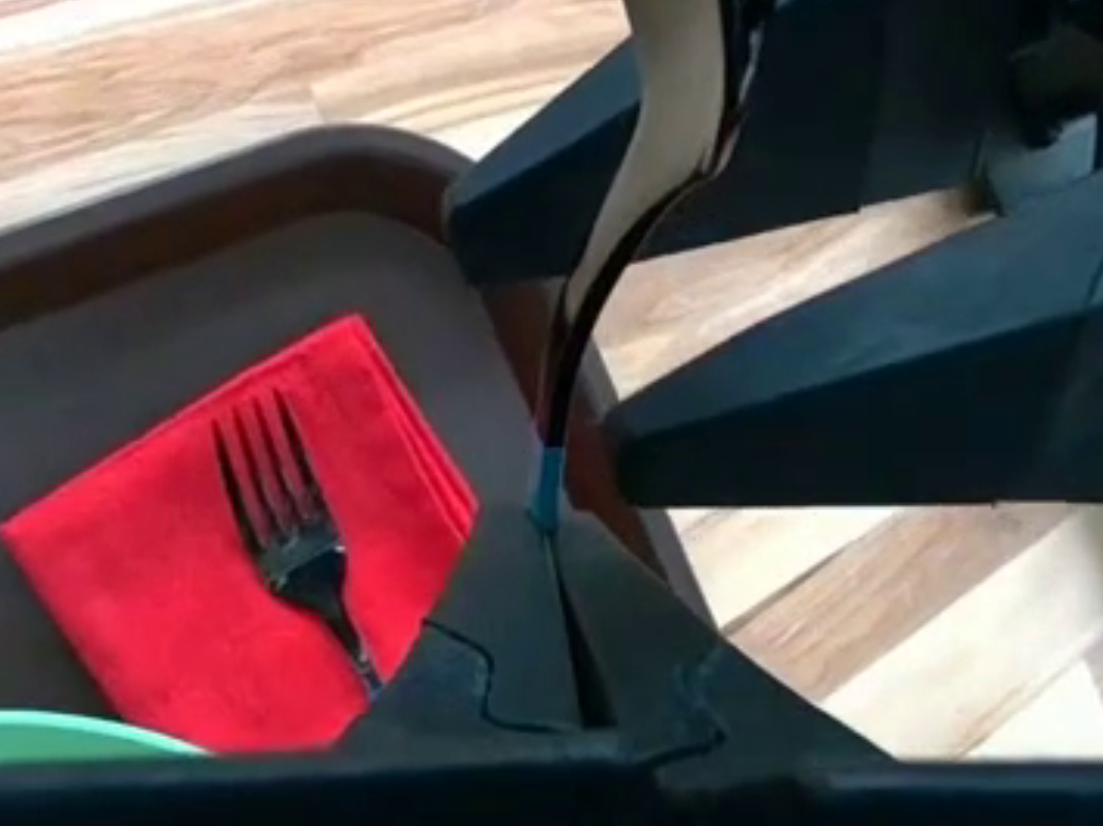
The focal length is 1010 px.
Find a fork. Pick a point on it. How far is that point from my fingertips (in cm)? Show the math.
Where the fingertips would meet: at (570, 563), depth ≈ 11.0 cm
Fork: at (287, 520), depth ≈ 28.7 cm
Ahead = object depth - fingertip depth = 28.7 - 11.0 = 17.7 cm
Right of the fingertips ≈ -6.4 cm
Down from the fingertips ≈ 1.9 cm
Straight-line distance = √(ahead² + right² + down²) = √(17.7² + (-6.4)² + 1.9²) = 18.9 cm
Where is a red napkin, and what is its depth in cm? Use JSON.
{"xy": [225, 672], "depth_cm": 27.7}
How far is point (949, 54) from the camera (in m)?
0.119
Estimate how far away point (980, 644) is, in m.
0.391
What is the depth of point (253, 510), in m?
0.283
